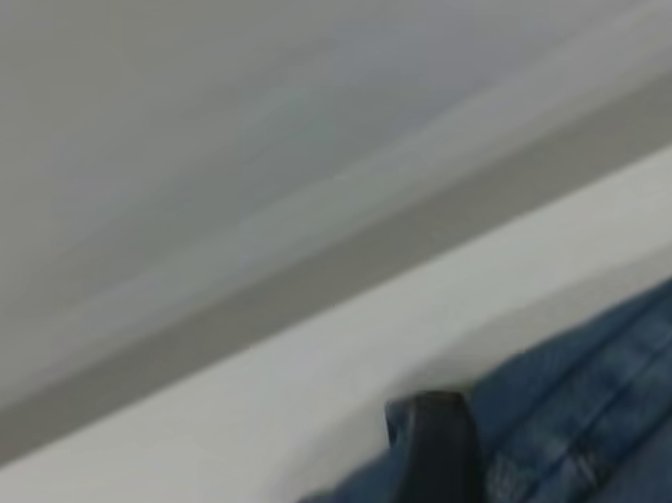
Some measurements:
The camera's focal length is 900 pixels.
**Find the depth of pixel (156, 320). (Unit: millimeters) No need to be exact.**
505 mm or so.

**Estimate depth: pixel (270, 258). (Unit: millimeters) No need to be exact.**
It's roughly 499 mm from the lens.

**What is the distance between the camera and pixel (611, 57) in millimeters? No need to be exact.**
Looks like 480 mm.

